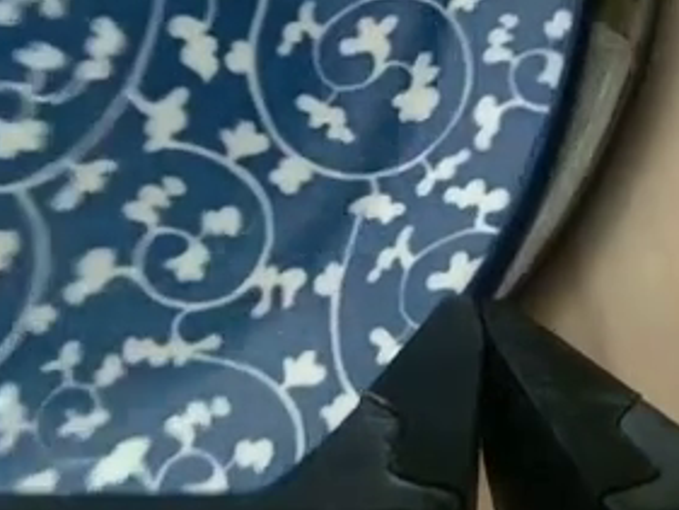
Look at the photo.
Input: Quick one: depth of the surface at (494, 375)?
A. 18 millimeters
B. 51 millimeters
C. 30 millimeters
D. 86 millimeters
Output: D
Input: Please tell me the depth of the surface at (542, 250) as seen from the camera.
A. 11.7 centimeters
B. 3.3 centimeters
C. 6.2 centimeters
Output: A
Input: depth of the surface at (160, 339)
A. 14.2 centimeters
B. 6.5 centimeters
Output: A
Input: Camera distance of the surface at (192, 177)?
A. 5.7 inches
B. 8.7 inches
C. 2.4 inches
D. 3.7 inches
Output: A
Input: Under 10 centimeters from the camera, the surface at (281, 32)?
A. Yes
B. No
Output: B
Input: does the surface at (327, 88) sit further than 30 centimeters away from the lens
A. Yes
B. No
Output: B
